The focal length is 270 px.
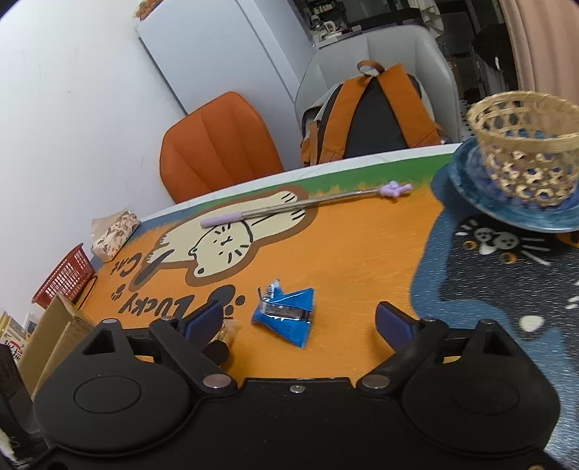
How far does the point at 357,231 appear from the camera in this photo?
0.257m

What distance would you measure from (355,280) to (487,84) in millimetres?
1601

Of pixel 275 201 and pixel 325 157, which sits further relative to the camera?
pixel 325 157

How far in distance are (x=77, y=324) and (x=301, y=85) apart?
78.1 centimetres

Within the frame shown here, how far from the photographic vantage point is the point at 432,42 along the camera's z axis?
44.6cm

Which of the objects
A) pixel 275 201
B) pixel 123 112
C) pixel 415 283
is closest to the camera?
pixel 415 283

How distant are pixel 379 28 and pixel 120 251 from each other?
303.0 cm

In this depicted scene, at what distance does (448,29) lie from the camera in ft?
5.926

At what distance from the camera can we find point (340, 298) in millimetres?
209

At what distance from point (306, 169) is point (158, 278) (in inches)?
11.15

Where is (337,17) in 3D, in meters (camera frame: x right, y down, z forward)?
(0.404, -2.250, 2.056)

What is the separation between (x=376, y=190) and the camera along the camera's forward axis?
0.278 m

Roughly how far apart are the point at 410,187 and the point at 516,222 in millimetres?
126

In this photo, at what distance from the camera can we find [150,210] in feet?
3.085

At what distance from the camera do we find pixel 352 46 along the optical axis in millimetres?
616

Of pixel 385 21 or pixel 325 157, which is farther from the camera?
pixel 385 21

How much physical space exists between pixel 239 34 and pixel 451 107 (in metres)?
0.768

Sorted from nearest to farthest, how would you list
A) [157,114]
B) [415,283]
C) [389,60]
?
[415,283] < [389,60] < [157,114]

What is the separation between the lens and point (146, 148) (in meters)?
0.928

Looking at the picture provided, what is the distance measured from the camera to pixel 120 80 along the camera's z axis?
78.4cm

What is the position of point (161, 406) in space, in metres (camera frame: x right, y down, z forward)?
(-0.028, 0.035, 0.043)

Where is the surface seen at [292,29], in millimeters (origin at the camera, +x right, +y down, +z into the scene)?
(-19, -900, 908)

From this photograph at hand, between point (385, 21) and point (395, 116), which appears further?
point (385, 21)
